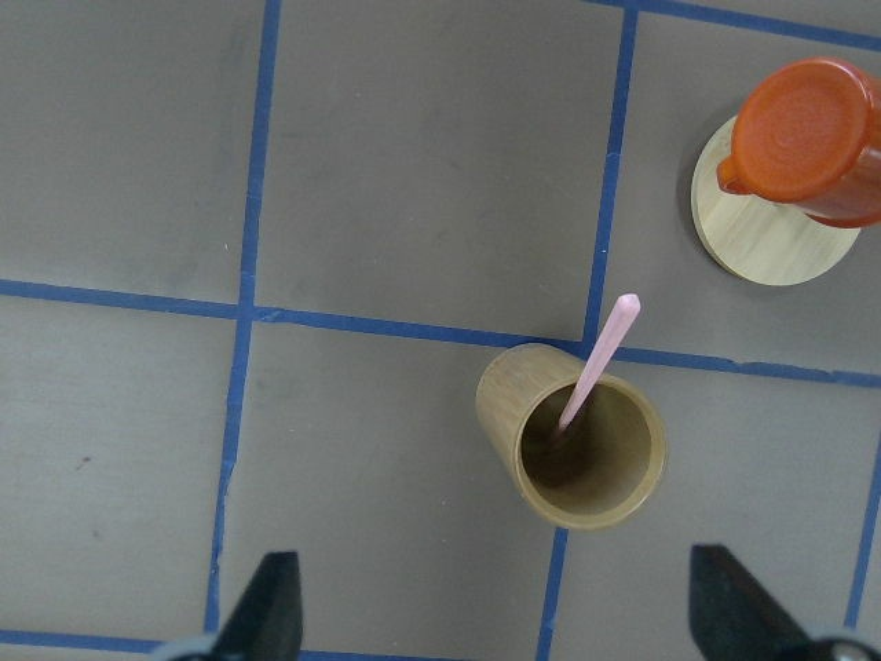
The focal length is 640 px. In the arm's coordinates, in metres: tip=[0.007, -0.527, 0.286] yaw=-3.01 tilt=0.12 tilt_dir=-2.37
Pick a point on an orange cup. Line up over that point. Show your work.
Orange cup: at (805, 138)
Spot straight below the gripper: (422, 399)
Error right in the picture ≈ 0.169 m
Error up in the picture ≈ 0.135 m
Picture right, in the arm's axes = (cos(yaw), sin(yaw)) = (cos(-3.01), sin(-3.01)) = (-0.991, -0.131)
Picture up, in the arm's axes = (-sin(yaw), cos(yaw)) = (0.131, -0.991)
Move = error right × picture right + error up × picture up = 0.169 × (-0.991, -0.131) + 0.135 × (0.131, -0.991) = (-0.150, -0.156) m
New position = tip + move = (0.007, -0.527) + (-0.150, -0.156) = (-0.143, -0.683) m
Distance to move = √((-0.150)² + (-0.156)²) = 0.216 m
Lined up before moving (within 0.02 m)? 0.216 ≥ 0.02, so no
